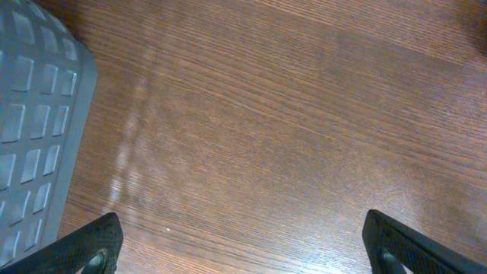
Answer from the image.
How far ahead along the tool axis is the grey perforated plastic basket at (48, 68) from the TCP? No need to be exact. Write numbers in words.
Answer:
Twelve centimetres.
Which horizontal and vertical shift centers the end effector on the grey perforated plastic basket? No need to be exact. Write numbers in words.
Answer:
Left: fifteen centimetres; up: four centimetres.
